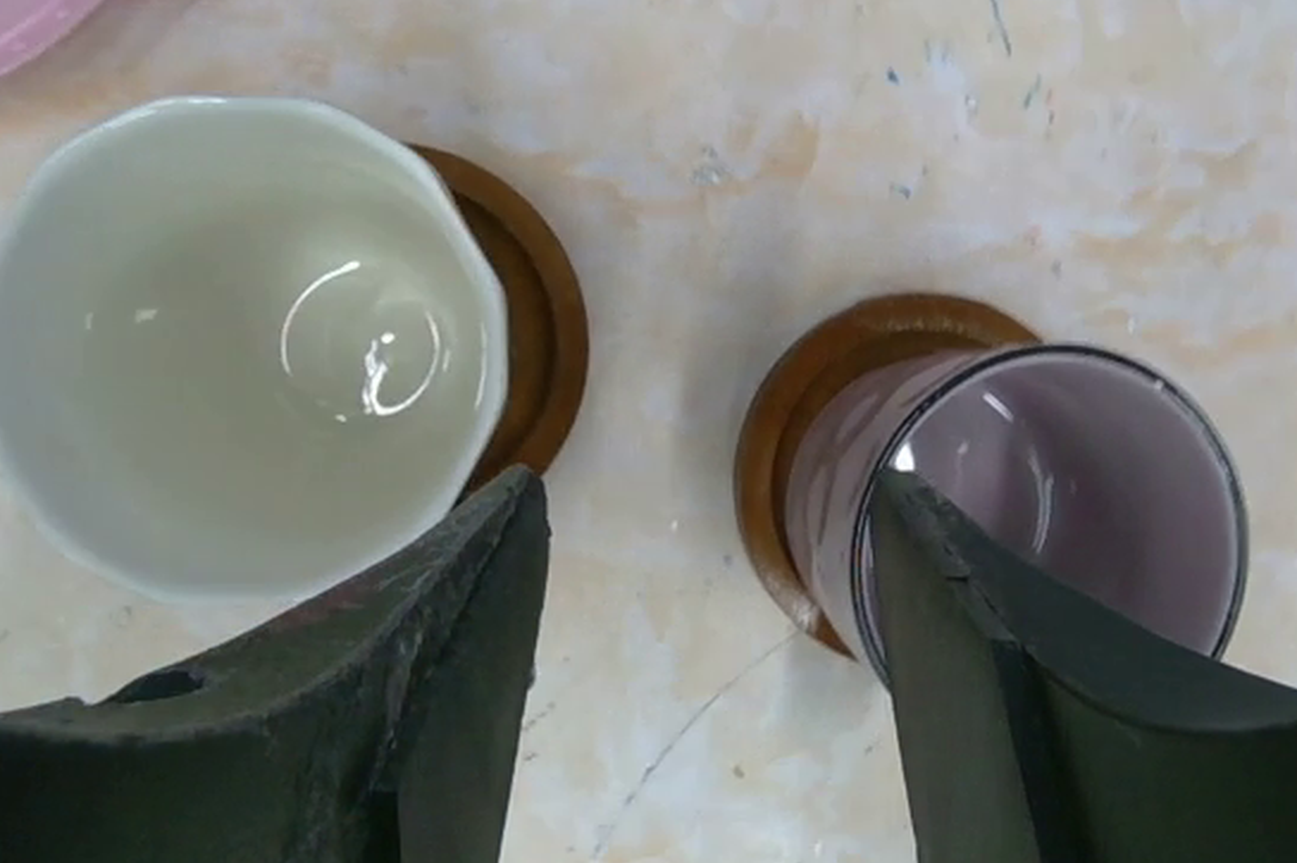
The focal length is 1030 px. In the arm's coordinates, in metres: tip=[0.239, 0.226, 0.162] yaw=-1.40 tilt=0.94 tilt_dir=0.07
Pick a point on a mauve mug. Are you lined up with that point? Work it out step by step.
Mauve mug: at (1055, 435)
Where the gripper would land if lowered straight down: (649, 448)
Offset right in the image ~ 0.108 m
Offset up in the image ~ 0.005 m
Image right, in the arm's axes = (cos(yaw), sin(yaw)) = (cos(-1.40), sin(-1.40)) = (0.170, -0.985)
Image up, in the arm's axes = (-sin(yaw), cos(yaw)) = (0.985, 0.170)
Move = offset right * image right + offset up * image up = 0.108 * (0.170, -0.985) + 0.005 * (0.985, 0.170) = (0.023, -0.106) m
Goal = tip + move = (0.239, 0.226) + (0.023, -0.106) = (0.262, 0.120) m
Distance to move = sqrt(0.023**2 + (-0.106)**2) = 0.108 m
Lined up (within 0.02 m)? 0.108 >= 0.02, so no
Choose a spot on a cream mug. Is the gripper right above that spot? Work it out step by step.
Cream mug: at (134, 313)
Where the gripper would land if lowered straight down: (649, 448)
Offset right in the image ~ -0.098 m
Offset up in the image ~ 0.028 m
Image right, in the arm's axes = (cos(yaw), sin(yaw)) = (cos(-1.40), sin(-1.40)) = (0.170, -0.985)
Image up, in the arm's axes = (-sin(yaw), cos(yaw)) = (0.985, 0.170)
Move = offset right * image right + offset up * image up = -0.098 * (0.170, -0.985) + 0.028 * (0.985, 0.170) = (0.011, 0.101) m
Goal = tip + move = (0.239, 0.226) + (0.011, 0.101) = (0.250, 0.327) m
Distance to move = sqrt(0.011**2 + 0.101**2) = 0.102 m
Lined up (within 0.02 m)? 0.102 >= 0.02, so no
